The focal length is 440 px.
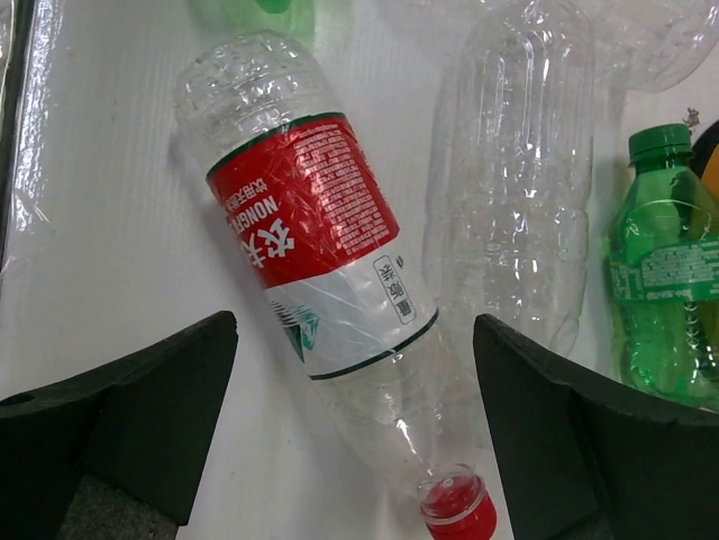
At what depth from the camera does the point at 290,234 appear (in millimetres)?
156

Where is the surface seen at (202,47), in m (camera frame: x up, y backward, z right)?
(0.102, -0.203, -0.078)

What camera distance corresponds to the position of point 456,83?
0.806ft

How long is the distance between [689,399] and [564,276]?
3.49 inches

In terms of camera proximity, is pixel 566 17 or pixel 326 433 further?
pixel 566 17

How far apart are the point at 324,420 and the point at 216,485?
55mm

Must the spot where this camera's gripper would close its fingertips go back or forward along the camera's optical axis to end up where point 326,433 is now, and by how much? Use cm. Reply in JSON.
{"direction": "forward", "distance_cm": 6.5}

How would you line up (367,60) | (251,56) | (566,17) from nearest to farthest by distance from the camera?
(251,56), (367,60), (566,17)

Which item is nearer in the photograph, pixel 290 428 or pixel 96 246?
pixel 96 246

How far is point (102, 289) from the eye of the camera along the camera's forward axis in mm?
187

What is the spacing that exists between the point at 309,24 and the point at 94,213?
0.136 m

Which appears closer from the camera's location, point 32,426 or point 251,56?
point 32,426

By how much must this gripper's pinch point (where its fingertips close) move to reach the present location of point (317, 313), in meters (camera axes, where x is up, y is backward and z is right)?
(0.002, -0.010, -0.013)

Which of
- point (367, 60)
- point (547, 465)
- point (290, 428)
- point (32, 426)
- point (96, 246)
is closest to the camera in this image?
point (32, 426)

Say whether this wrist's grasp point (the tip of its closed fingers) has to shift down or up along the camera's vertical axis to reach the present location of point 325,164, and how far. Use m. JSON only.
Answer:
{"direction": "up", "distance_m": 0.056}

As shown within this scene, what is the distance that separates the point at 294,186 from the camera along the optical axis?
15.5 cm

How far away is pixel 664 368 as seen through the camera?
0.762ft

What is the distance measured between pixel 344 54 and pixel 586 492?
0.218 m

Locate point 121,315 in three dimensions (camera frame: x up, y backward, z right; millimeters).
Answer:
(-21, -188, -107)

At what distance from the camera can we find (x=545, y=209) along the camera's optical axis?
0.261 metres

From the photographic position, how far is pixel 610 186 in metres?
0.278

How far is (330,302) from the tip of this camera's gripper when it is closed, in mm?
13

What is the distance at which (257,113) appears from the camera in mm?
156

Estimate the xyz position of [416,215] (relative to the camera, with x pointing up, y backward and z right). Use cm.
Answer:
(2.7, -23.4, 2.5)

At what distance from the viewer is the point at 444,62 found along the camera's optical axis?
0.244 meters

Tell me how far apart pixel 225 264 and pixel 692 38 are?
34.8 centimetres

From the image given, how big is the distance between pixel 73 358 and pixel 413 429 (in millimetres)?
149
